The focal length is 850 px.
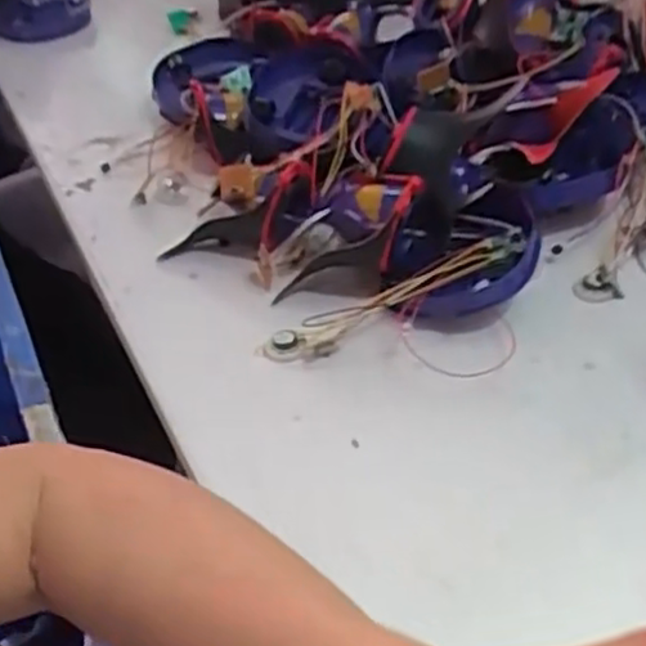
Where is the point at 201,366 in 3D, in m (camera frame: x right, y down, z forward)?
(-0.076, 0.029, 0.534)

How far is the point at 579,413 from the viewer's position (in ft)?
1.604

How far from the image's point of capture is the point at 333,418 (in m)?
0.494

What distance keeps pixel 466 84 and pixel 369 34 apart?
146mm

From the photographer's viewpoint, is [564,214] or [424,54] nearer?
[564,214]

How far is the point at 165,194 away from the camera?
26.14 inches

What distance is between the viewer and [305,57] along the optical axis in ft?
2.357

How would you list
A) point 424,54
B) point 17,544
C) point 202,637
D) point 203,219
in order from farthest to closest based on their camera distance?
1. point 424,54
2. point 203,219
3. point 17,544
4. point 202,637

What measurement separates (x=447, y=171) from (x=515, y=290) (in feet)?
0.327

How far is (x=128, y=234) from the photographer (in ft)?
2.090

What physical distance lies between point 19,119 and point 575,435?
1.858 feet

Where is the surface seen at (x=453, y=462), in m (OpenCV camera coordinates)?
(0.075, 0.080, 0.476)

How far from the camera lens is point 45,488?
31.7 cm

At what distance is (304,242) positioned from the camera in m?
0.593

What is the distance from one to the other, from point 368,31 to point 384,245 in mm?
303

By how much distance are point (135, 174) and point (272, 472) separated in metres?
0.316

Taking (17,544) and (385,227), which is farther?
(385,227)

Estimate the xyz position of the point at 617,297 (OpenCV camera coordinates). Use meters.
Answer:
(0.198, -0.015, 0.576)

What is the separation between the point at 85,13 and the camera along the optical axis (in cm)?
90.6

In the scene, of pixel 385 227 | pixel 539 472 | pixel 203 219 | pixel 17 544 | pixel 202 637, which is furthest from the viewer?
pixel 203 219

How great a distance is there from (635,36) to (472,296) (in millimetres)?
401

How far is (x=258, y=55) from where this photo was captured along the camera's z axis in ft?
2.467
